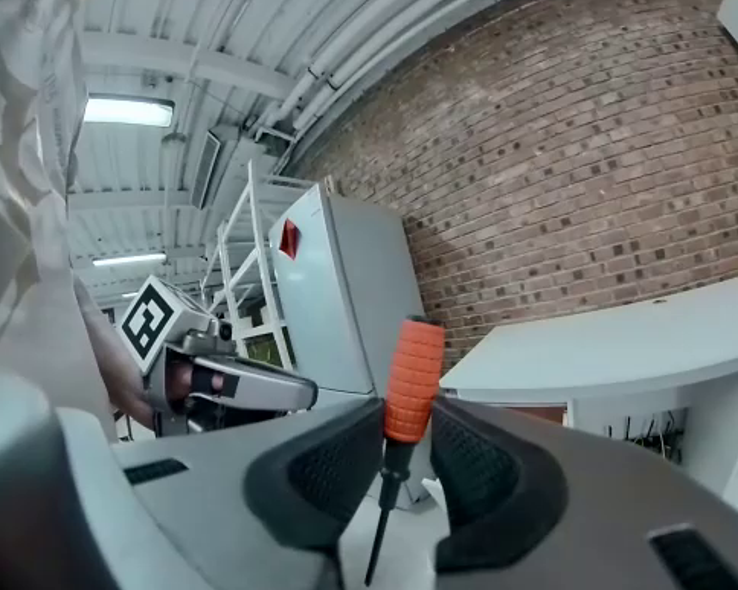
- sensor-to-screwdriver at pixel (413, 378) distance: 11 centimetres.
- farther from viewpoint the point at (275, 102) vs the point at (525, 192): The point at (275, 102).
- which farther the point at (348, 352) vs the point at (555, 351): The point at (348, 352).
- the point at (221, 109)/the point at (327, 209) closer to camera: The point at (327, 209).
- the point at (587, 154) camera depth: 62 centimetres.
